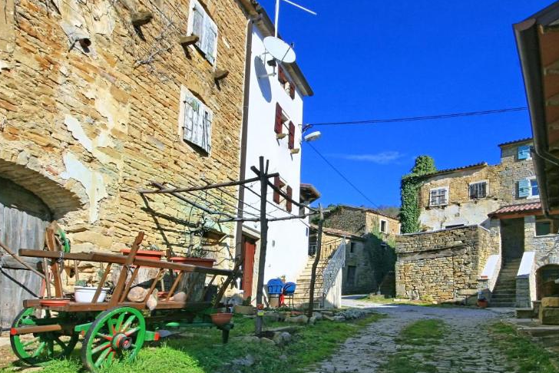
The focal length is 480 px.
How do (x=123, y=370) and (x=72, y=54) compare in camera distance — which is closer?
(x=123, y=370)

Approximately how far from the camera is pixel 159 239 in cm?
986

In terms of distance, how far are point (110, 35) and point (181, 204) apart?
150 inches

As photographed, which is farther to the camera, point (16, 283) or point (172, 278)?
point (172, 278)

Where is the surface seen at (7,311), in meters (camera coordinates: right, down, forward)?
(-3.82, 1.76, 6.73)

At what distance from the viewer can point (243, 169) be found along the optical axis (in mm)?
13509

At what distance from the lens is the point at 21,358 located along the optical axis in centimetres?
476

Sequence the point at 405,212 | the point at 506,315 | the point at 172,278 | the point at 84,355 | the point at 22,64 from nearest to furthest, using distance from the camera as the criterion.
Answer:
the point at 84,355
the point at 22,64
the point at 172,278
the point at 506,315
the point at 405,212

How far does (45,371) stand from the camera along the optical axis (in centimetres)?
452

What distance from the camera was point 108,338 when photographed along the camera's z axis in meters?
4.60

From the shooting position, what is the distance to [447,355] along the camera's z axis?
7061 millimetres

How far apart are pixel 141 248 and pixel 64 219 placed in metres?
1.94

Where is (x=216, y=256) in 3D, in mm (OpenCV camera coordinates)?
(-1577, 1758, 11872)

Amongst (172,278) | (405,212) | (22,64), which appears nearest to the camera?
(22,64)

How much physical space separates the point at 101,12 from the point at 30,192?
134 inches

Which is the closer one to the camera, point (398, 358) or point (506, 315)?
point (398, 358)

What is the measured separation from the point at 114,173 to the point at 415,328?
6993mm

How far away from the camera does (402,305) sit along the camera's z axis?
68.1ft

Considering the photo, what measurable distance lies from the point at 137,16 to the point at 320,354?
7058mm

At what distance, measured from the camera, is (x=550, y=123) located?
7.20 m

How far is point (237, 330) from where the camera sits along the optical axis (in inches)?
318

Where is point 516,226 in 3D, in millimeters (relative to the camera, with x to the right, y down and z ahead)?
(13150, 2241, 26021)

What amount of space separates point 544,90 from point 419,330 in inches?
231
